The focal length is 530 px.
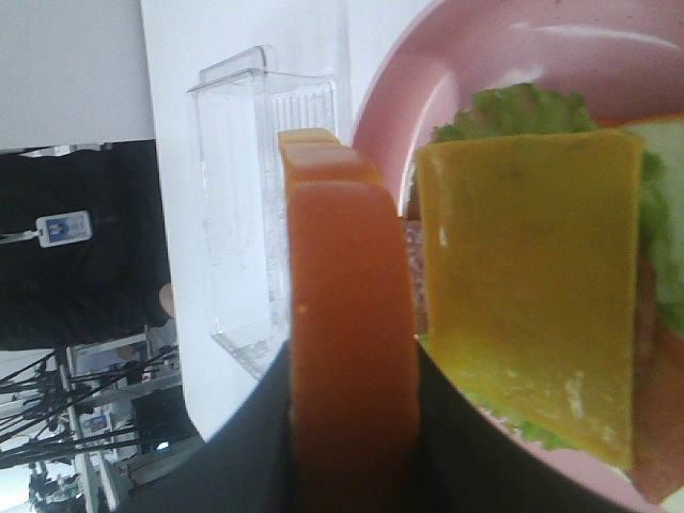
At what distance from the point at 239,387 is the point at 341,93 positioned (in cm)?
35.6

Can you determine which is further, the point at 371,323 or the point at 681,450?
the point at 681,450

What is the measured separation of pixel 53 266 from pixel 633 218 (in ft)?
4.37

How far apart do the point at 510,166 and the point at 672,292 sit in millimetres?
56

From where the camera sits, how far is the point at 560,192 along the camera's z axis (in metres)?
0.15

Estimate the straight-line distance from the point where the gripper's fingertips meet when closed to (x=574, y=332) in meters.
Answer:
0.07

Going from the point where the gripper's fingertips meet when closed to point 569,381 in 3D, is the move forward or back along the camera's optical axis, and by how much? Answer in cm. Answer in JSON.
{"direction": "forward", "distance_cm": 3.3}

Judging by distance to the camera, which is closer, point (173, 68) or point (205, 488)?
point (205, 488)

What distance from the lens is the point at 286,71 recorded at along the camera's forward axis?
359 mm

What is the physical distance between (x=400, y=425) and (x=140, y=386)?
4.42 metres

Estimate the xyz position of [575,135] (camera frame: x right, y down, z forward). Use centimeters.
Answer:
(6.4, -2.8, 14.7)

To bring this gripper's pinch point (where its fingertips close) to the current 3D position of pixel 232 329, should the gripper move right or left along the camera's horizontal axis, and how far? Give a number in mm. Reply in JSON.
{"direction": "left", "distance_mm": 88}

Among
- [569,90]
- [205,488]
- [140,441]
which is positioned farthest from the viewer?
[140,441]

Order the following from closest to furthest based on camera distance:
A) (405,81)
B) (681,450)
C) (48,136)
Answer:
(681,450) < (405,81) < (48,136)

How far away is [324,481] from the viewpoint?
7.5 centimetres

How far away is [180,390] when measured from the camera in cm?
339.5

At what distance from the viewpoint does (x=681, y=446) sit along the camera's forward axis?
12.4 cm

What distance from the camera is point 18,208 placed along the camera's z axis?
3.937ft

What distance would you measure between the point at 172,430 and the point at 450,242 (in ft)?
11.48

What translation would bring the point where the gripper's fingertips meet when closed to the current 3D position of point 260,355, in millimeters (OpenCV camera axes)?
(-56, 50, 247)

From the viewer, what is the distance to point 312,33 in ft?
1.06

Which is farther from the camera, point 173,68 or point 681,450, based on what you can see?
point 173,68

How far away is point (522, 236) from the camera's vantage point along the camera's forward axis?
16.3 cm

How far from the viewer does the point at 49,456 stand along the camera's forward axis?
11.013ft

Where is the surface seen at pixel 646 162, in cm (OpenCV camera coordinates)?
(7.5, -1.8, 13.3)

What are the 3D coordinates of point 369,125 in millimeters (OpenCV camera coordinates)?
(12, -49, 234)

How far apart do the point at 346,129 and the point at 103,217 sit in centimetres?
112.4
